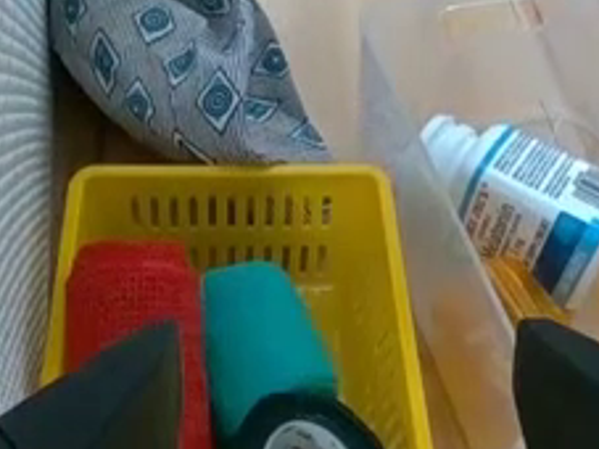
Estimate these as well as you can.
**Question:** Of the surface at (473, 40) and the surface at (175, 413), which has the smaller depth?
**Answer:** The surface at (175, 413).

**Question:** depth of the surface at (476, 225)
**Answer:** About 13.1 inches.

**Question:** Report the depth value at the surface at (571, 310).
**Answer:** About 13.4 inches.

